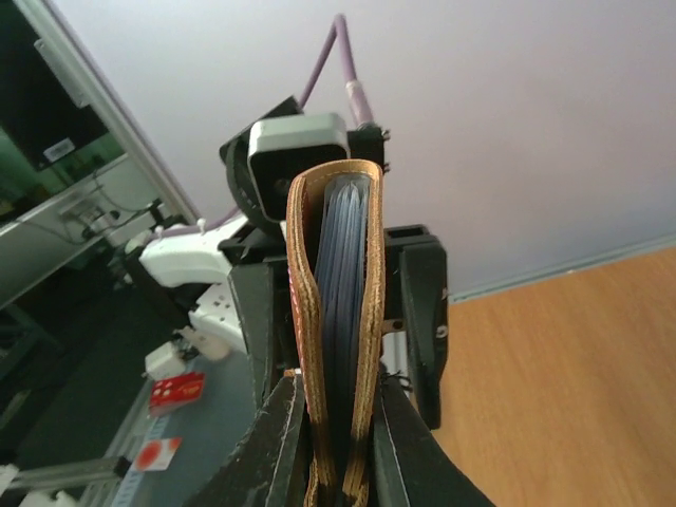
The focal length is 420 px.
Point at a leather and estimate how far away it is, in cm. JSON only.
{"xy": [355, 486], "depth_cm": 7.5}
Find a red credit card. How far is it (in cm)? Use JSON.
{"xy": [172, 393], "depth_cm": 77.7}
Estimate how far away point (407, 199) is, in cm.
69.5
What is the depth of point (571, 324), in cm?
57.6
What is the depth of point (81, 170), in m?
0.821
